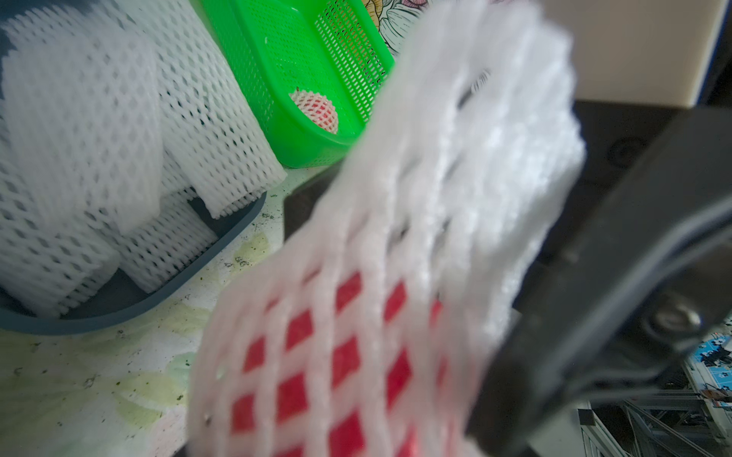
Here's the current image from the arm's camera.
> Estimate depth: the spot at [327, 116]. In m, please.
0.296
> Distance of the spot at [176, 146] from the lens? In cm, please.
17.3
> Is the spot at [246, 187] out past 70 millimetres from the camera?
yes
